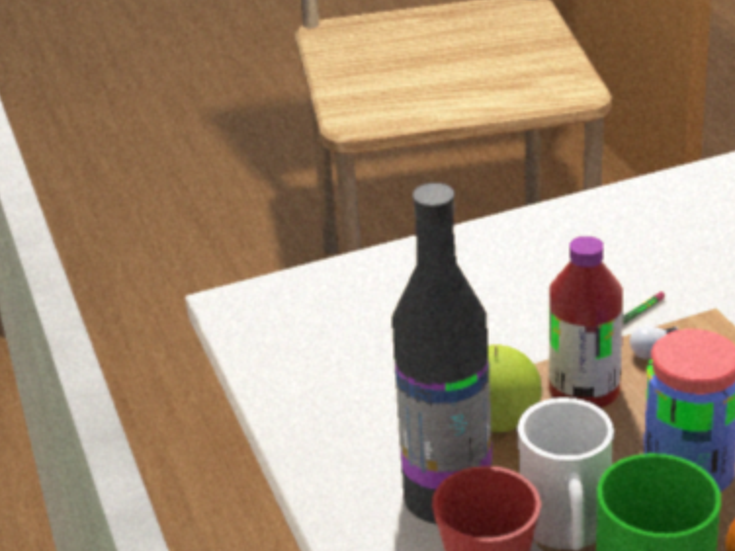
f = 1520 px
> Between the spot at pixel (x=528, y=59) and the mug at (x=565, y=477), which is nearer the lens?
the mug at (x=565, y=477)
> Find the difference in distance from the camera, the spot at pixel (x=411, y=67) versus the spot at pixel (x=538, y=493). Give it in m.
1.18 metres
> Tell me if the bottle at (x=585, y=327) is nearer to the camera than 3 metres.
yes
> farther from camera: the spot at pixel (x=712, y=370) than the spot at pixel (x=135, y=307)?
no
> From this vantage point, how far off is the spot at pixel (x=620, y=381) (m)?
1.40 metres
